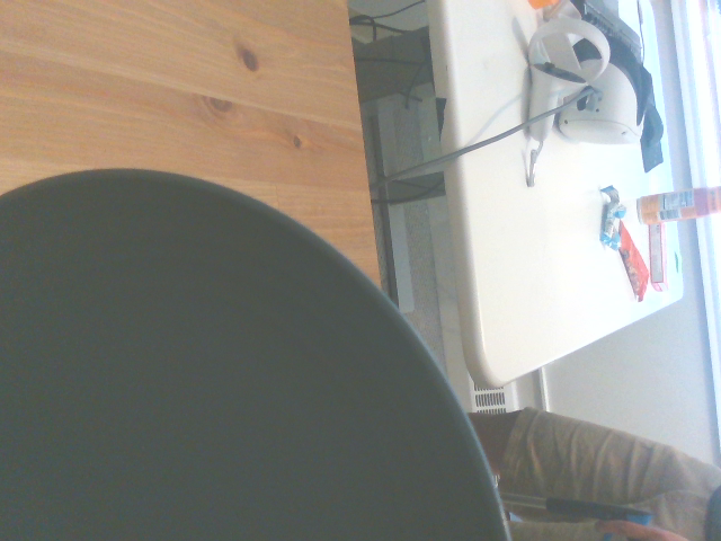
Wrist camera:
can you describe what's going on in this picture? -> a big dark grey-green rounded shape covers much of the view, in front of a wooden surface with knots. next to it is a white table with a white vr headset and controller, an orange bottle and some wrappers. someone in tan pants is partly visible in the corner, and the whole view looks turned sideways.
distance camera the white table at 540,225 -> Approx. 0.82 m
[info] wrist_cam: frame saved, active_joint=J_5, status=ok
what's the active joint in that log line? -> J_5
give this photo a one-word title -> workspace
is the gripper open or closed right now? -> can't tell, no jaws clearly visible
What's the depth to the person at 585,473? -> Approx. 1.23 m
